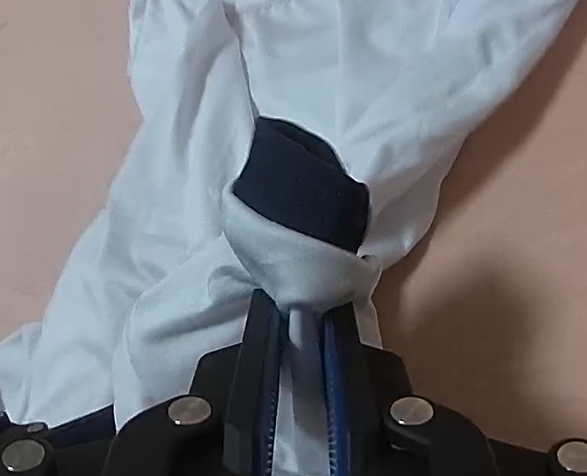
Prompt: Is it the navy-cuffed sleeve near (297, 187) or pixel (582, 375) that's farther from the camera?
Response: Pixel (582, 375)

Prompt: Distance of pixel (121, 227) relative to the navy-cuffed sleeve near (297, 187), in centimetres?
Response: Roughly 15.7cm

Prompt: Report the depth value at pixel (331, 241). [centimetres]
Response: Roughly 12.8cm

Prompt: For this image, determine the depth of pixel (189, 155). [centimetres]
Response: Roughly 26.6cm

